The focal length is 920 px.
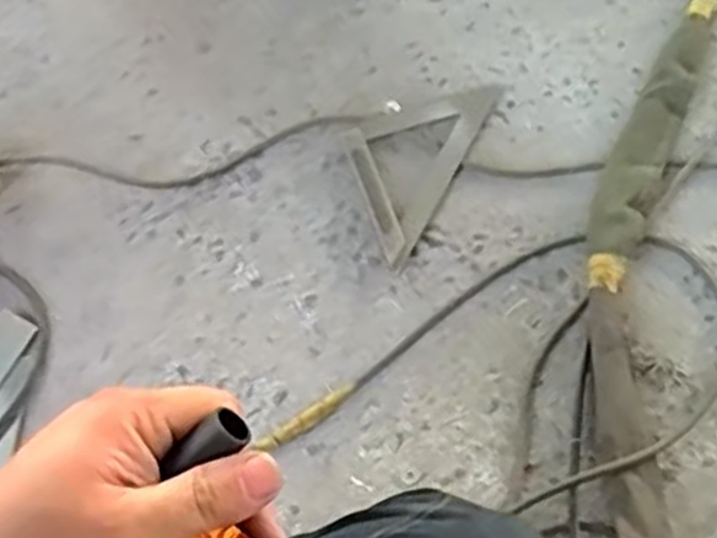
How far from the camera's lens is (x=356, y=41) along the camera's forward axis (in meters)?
1.09

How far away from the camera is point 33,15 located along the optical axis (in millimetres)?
1116

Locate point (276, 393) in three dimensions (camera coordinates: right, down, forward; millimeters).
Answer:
(-79, 122, 890)

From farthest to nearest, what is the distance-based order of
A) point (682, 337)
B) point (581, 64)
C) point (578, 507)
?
point (581, 64) → point (682, 337) → point (578, 507)

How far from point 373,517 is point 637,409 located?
0.37 metres

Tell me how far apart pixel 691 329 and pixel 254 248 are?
45.1 centimetres

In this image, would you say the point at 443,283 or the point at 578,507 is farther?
the point at 443,283

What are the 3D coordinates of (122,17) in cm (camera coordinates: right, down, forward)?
(-27.7, -29.3, 112.0)

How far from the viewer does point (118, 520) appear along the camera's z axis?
0.31m

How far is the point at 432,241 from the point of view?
954 millimetres

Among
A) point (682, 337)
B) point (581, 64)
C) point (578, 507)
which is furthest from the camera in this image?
point (581, 64)

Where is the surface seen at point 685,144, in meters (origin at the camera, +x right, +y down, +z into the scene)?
(0.353, -0.133, 0.986)

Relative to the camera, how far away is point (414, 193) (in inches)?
38.60

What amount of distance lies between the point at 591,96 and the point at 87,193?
561mm

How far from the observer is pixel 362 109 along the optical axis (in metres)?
1.03

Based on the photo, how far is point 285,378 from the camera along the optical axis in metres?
0.90

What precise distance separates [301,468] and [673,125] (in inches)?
21.09

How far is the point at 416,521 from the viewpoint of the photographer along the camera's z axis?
538 millimetres

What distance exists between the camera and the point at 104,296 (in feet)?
3.11

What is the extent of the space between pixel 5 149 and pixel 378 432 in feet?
1.70

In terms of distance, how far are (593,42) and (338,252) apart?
1.305ft

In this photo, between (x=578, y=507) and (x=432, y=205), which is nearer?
(x=578, y=507)
